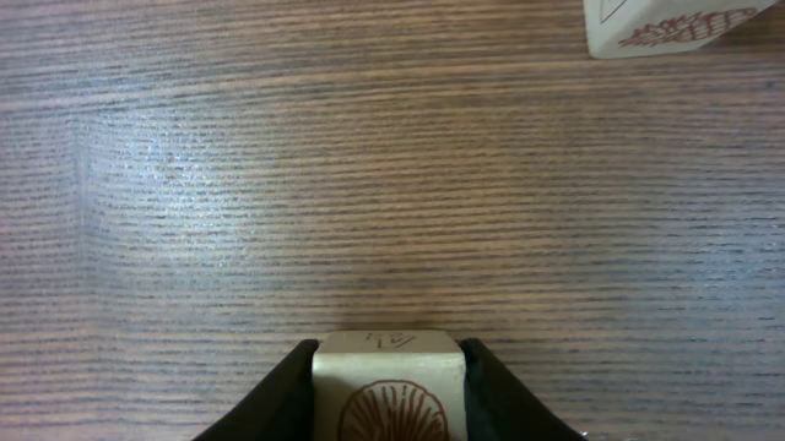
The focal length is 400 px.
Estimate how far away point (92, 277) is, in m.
0.11
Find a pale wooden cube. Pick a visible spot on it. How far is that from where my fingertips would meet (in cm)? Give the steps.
Where the fingertips would meet: at (388, 362), depth ≈ 9.5 cm
Pale wooden cube: at (388, 374), depth ≈ 7.5 cm
Ahead = object depth - fingertip depth = 7.5 - 9.5 = -2.0 cm
Right of the fingertips ≈ 0.0 cm
Down from the fingertips ≈ -0.5 cm
Distance = √(ahead² + right² + down²) = √((-2.0)² + 0.0² + (-0.5)²) = 2.1 cm
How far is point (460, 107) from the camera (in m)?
0.11
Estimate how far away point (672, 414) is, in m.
0.10
